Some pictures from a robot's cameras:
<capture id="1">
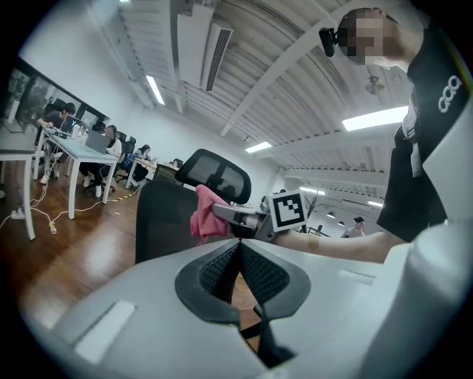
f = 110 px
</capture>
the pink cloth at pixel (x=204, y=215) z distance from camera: 24 cm.
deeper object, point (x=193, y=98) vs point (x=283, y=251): Point (x=193, y=98).
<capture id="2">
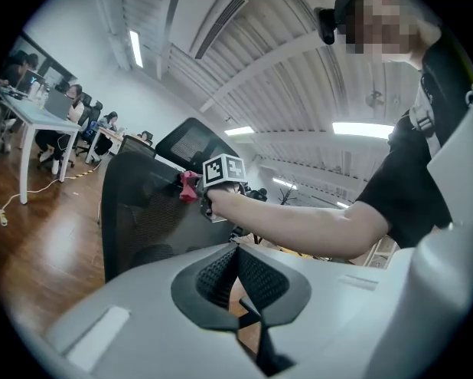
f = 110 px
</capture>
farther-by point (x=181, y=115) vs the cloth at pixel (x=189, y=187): 253 cm.
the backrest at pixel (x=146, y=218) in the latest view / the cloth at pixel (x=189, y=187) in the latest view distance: 15 cm.
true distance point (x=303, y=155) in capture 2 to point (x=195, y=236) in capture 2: 350 cm.
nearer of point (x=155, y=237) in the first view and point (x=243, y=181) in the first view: Point (x=155, y=237) in the first view.
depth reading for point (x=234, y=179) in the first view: 49 cm.
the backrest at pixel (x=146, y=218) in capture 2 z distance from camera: 25 cm.
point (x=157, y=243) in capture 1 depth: 29 cm.
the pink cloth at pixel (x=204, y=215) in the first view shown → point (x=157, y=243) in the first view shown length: 23 cm.
